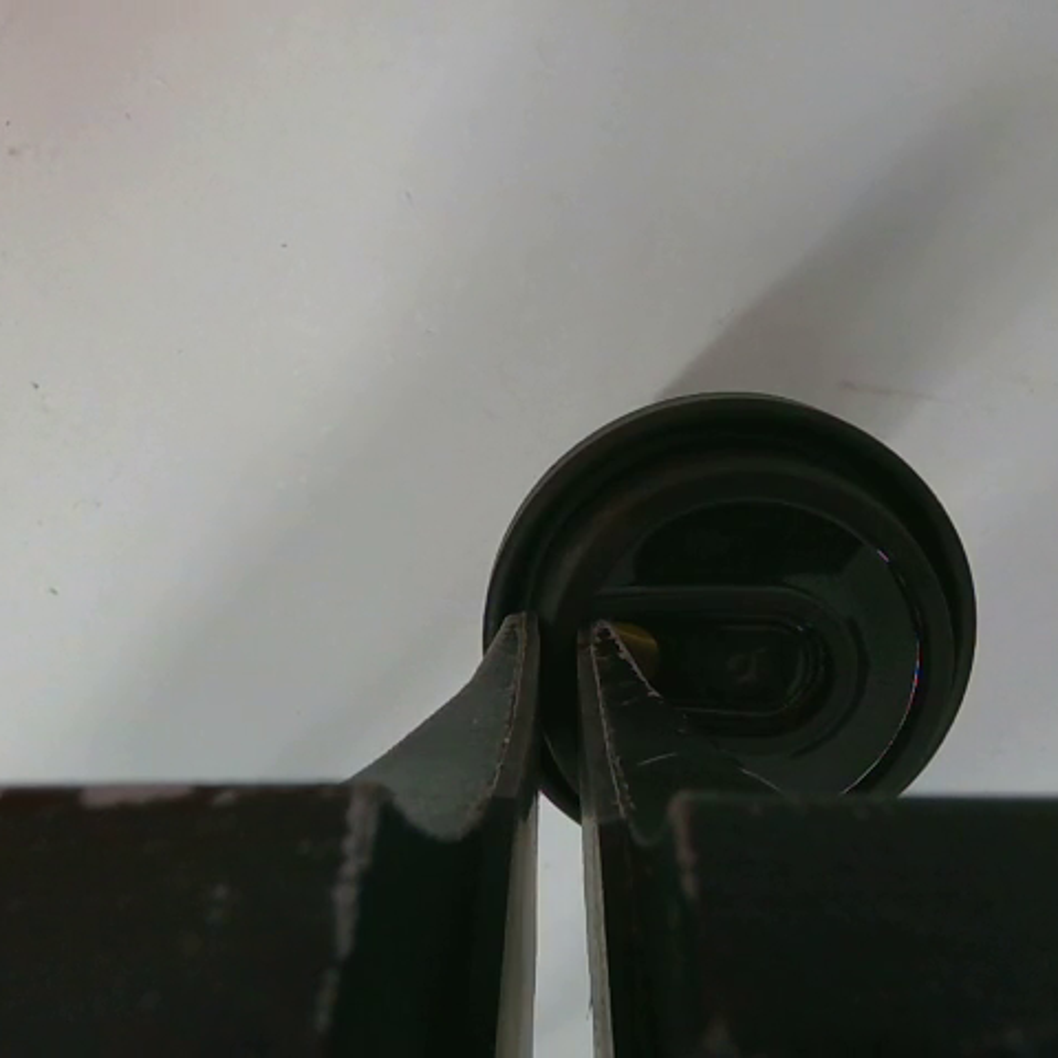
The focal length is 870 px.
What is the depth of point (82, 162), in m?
0.235
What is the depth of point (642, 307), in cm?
23.8
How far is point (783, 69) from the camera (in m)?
0.220
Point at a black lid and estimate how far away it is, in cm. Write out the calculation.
Location: (735, 474)
Endpoints: (484, 617), (971, 581)
Apparent size = sqrt((971 - 484)^2 + (617 - 581)^2) = 488 px
Real size: about 8.5 cm
Distance = focal length * real size / apparent size = 870 * 8.5 / 488 = 15.2 cm
